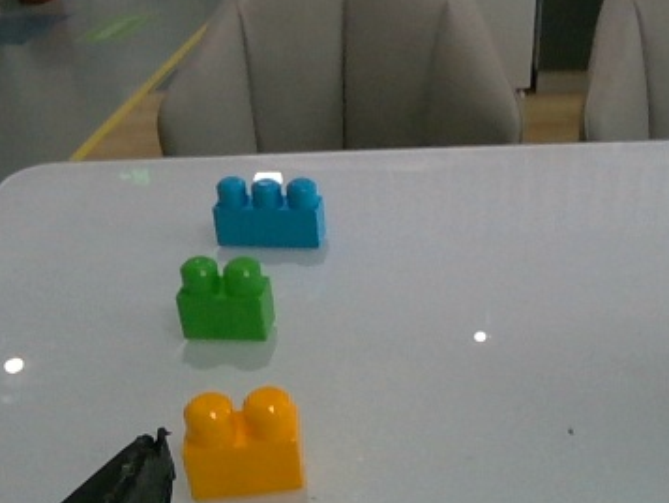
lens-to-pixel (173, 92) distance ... 1.023 metres
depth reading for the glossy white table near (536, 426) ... 0.456 metres
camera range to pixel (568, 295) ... 0.587 metres
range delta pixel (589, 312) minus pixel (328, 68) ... -0.489 metres
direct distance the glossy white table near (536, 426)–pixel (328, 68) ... 0.711 metres
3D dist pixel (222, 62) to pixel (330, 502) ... 0.741 metres
